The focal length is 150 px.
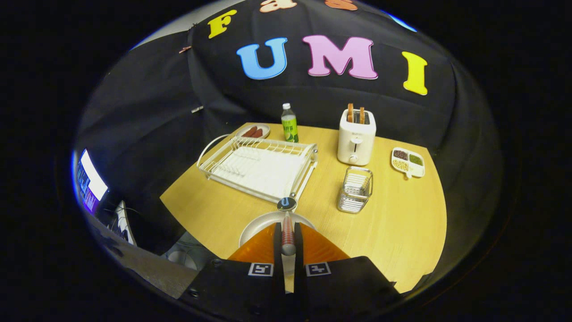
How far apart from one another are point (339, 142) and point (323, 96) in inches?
15.01

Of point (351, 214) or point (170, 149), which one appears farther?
point (170, 149)

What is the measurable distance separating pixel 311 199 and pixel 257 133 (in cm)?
52.5

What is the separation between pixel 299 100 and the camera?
2.437ft

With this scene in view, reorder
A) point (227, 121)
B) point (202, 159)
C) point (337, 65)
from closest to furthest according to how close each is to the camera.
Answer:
point (337, 65) → point (202, 159) → point (227, 121)

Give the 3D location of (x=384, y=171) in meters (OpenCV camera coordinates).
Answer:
(0.337, 0.021, 0.446)

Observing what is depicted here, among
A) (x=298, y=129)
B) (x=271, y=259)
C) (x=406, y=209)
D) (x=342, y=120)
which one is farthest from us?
(x=298, y=129)

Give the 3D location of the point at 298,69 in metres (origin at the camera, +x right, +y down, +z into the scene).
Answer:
(0.042, -0.583, 0.598)

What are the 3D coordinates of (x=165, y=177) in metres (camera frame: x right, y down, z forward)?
(-0.949, 0.091, 0.811)

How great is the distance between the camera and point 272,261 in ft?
0.243

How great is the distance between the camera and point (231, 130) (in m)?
1.079

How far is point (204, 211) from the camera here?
428 mm

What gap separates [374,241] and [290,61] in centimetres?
91.5

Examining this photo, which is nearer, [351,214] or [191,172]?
[351,214]

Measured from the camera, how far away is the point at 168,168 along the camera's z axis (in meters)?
0.816

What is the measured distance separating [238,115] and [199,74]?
1.766ft

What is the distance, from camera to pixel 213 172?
0.580 m

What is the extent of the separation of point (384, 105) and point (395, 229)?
2.205 ft

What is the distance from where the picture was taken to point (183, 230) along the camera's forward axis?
103.5 cm

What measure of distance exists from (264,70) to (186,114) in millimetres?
665

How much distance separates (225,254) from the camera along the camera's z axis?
0.987ft

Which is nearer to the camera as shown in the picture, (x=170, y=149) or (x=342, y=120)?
(x=342, y=120)

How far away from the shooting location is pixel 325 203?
15.59 inches
